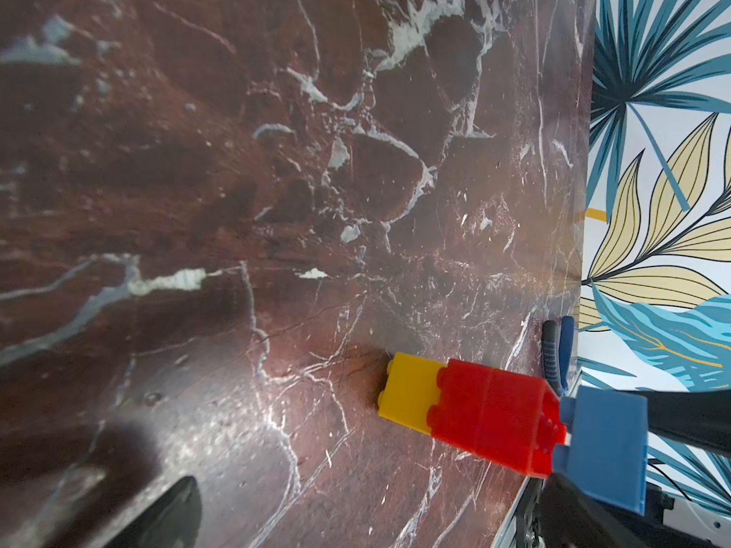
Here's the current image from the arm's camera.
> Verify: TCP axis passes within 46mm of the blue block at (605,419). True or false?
False.
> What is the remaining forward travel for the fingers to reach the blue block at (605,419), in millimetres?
The blue block at (605,419): 20mm.
